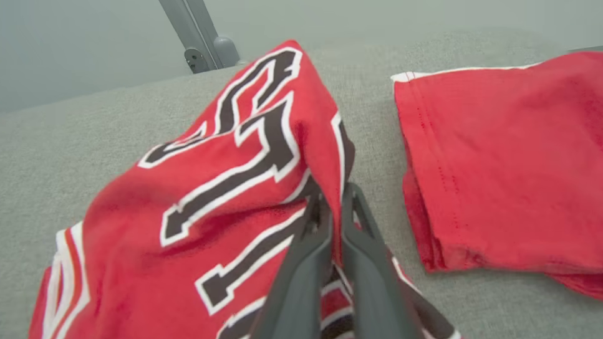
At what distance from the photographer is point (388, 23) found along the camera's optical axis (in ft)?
1.804

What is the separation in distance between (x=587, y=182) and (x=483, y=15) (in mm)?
542

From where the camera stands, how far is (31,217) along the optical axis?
22.9cm

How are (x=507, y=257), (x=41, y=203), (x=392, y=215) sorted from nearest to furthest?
1. (x=507, y=257)
2. (x=392, y=215)
3. (x=41, y=203)

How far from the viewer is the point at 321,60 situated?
29.0 centimetres

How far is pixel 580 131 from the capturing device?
16.8 cm

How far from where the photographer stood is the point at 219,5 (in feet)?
1.677

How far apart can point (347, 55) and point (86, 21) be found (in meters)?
0.460

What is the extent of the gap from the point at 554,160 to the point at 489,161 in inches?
1.36

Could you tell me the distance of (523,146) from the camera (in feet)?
0.494

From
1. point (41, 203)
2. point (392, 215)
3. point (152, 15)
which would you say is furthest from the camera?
point (152, 15)

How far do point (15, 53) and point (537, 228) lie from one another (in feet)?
2.445

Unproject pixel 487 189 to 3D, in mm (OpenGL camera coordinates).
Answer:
(91, -10, -143)

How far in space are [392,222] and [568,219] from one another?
0.086m

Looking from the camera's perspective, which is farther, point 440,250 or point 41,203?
point 41,203

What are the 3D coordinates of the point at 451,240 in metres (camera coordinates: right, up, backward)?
(0.068, -0.032, -0.133)

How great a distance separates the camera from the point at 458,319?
147 millimetres

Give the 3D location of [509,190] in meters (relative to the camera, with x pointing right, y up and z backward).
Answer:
(0.101, -0.010, -0.142)

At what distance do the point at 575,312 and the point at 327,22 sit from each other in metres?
0.529

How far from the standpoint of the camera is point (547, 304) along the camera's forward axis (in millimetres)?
144

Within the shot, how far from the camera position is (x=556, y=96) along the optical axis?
16.7 cm

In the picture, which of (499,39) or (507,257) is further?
(499,39)

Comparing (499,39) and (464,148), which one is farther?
(499,39)
